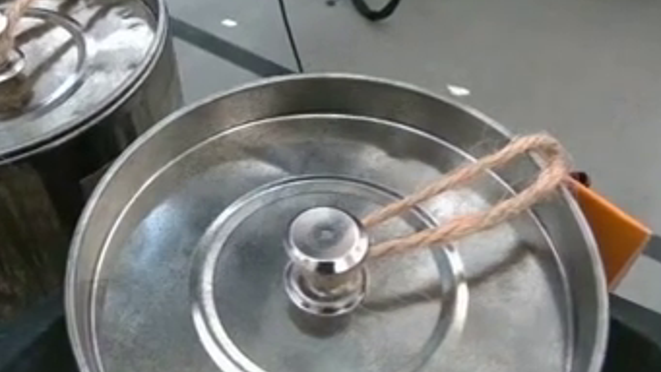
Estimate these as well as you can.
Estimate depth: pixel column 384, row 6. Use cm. It's about 190.7 cm away.
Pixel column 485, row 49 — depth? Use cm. Close to 189.2 cm.
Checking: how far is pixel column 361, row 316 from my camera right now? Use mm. Roughly 98 mm from the viewpoint.
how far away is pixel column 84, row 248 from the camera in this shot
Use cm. Roughly 9.6 cm.
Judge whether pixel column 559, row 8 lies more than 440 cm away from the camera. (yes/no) No
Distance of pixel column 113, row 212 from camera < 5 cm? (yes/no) No
